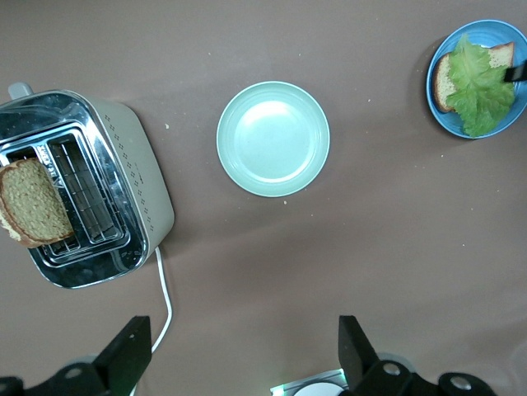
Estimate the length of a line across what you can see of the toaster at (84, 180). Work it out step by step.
Actual size ≈ 24.4 cm
Opposite edges: (54, 90), (116, 276)
Size in the image = √((116 - 54)² + (276 - 90)²) = 196 px
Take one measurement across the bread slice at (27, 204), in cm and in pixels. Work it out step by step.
Actual size ≈ 10.0 cm
Opposite edges: (11, 163), (43, 243)
Size in the image = √((43 - 11)² + (243 - 163)²) = 86 px
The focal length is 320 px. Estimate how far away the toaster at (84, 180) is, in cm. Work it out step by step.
Depth = focal length × actual size / size in the image = 320 × 24.4 / 196 = 39.8 cm
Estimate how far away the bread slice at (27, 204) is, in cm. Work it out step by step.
Depth = focal length × actual size / size in the image = 320 × 10.0 / 86 = 37.2 cm
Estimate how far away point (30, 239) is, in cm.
36.9
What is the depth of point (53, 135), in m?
0.384
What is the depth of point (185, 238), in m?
0.609
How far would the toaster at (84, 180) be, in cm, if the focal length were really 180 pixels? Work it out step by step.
Depth = focal length × actual size / size in the image = 180 × 24.4 / 196 = 22.4 cm
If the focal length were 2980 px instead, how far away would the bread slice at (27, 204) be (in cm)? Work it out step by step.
Depth = focal length × actual size / size in the image = 2980 × 10.0 / 86 = 346.5 cm
